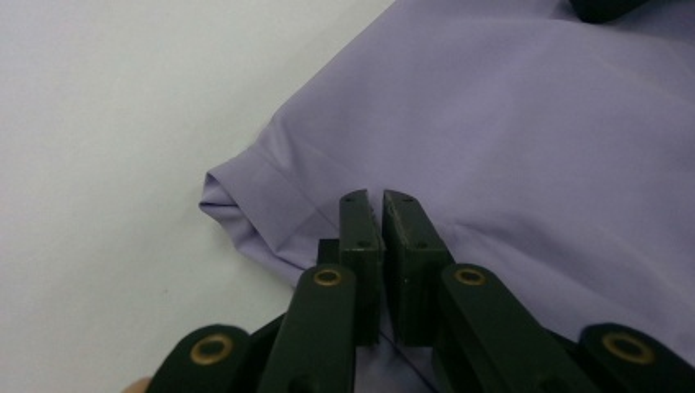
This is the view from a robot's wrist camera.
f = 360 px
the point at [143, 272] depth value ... 4 inches
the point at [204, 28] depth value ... 6 inches
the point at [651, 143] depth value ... 4 inches
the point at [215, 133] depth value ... 5 inches
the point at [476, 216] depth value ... 4 inches
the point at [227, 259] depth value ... 4 inches
